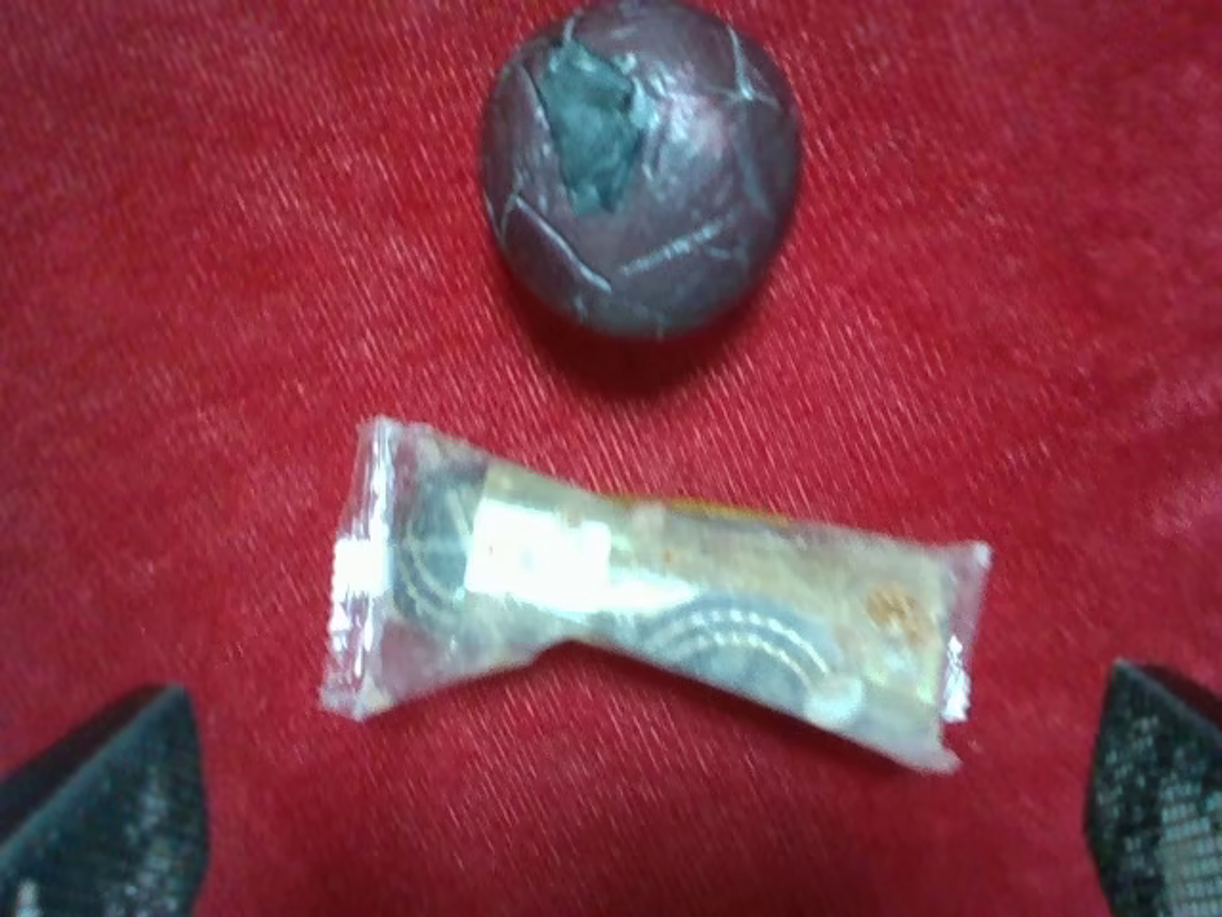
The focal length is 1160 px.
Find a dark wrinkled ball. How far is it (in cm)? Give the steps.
Pixel: (638, 144)
Endpoints: (482, 169), (797, 169)
Apparent size = 797 - 482 = 315 px
Real size ~ 5.4 cm
Depth = focal length * real size / apparent size = 1160 * 5.4 / 315 = 19.9 cm
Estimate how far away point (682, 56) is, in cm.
19.1
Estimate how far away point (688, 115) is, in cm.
18.9
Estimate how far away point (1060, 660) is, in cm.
26.3
